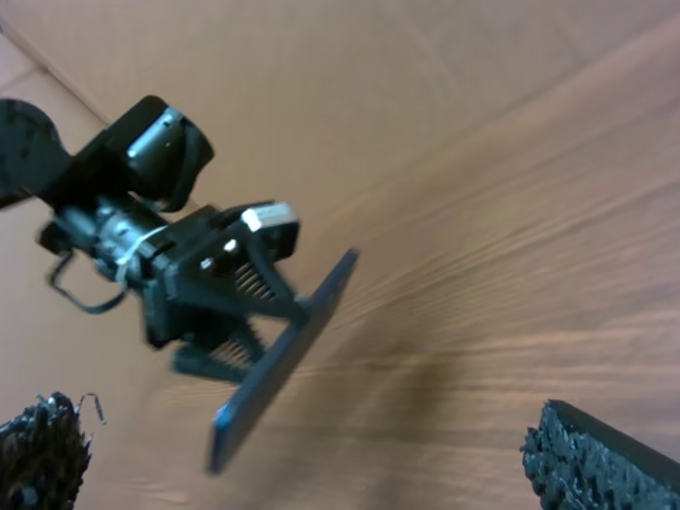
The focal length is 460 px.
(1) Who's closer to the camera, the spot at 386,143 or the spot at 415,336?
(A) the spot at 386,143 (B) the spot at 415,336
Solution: B
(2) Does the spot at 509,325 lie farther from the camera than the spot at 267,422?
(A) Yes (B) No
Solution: B
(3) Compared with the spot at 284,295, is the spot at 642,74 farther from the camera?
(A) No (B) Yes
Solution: B
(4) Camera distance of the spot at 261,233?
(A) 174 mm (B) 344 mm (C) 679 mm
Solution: B
